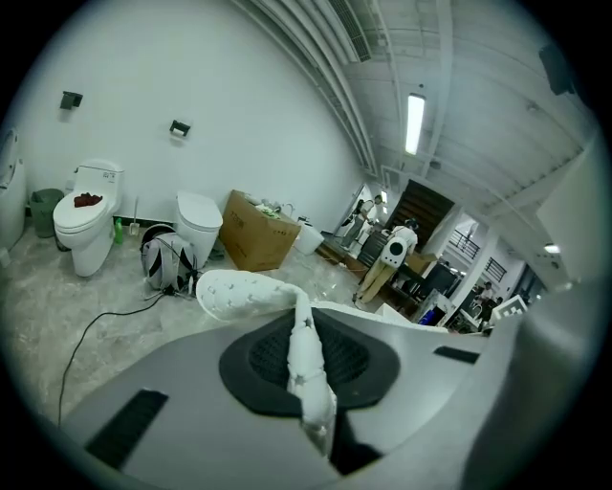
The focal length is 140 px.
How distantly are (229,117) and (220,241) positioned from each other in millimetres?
1381

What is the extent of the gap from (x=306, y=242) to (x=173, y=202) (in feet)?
7.19

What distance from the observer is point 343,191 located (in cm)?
376.7

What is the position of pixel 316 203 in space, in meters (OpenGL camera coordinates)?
(0.261, 0.838, -3.099)

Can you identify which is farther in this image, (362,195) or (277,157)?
(362,195)

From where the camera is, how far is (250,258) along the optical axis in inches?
54.02

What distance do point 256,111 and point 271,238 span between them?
1.46m

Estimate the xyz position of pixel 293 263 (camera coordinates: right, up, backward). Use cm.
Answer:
(-17.3, -34.8, -223.3)

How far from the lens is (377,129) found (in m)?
2.25

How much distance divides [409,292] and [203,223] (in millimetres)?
3870

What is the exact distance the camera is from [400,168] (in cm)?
282.7

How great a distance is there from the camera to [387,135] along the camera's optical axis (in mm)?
2232

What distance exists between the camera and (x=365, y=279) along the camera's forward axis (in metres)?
2.21

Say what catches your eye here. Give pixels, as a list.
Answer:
- pinched mat [308, 371]

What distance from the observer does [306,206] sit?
290.4cm

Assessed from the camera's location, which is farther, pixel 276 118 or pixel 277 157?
pixel 277 157

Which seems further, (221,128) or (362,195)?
(362,195)

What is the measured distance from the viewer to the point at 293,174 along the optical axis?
219.0cm
